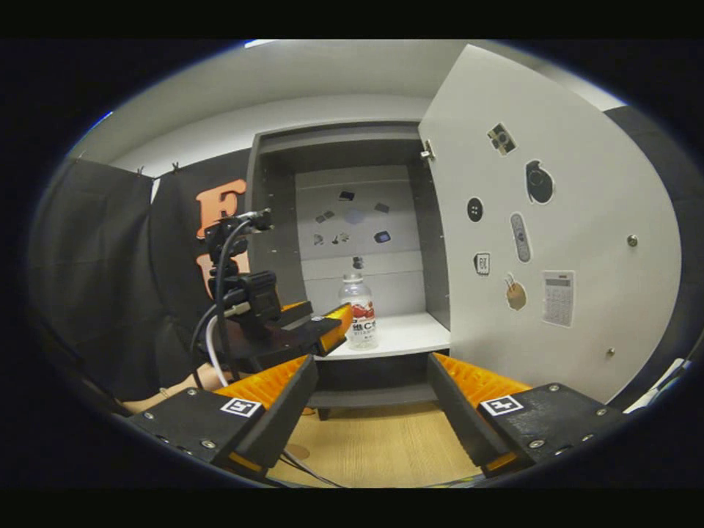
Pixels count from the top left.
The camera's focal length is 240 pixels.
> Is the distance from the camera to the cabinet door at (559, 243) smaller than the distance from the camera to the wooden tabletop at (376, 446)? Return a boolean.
true
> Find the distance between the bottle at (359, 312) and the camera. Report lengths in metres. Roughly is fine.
It's 0.48 metres away.
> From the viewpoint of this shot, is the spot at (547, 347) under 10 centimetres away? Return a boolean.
false
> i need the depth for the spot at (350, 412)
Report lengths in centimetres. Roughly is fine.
About 56 centimetres from the camera.
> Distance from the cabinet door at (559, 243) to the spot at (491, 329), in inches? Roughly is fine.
About 8 inches apart.
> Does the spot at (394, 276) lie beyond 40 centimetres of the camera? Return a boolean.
true
